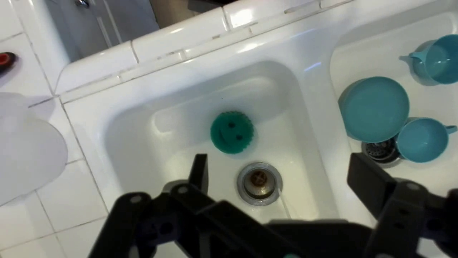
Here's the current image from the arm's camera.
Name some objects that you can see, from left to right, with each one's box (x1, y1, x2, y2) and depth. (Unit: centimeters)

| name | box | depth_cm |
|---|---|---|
| red and black handle | [0, 52, 18, 75] | 41.5 |
| white cutting board | [0, 94, 68, 205] | 39.6 |
| white double sink | [65, 0, 458, 225] | 61.1 |
| green smiley sponge | [210, 111, 254, 154] | 59.6 |
| metal sink drain | [237, 162, 283, 206] | 65.9 |
| metal sink drain | [362, 138, 401, 168] | 61.8 |
| teal cup | [396, 118, 458, 163] | 57.7 |
| teal cup | [409, 34, 458, 85] | 56.7 |

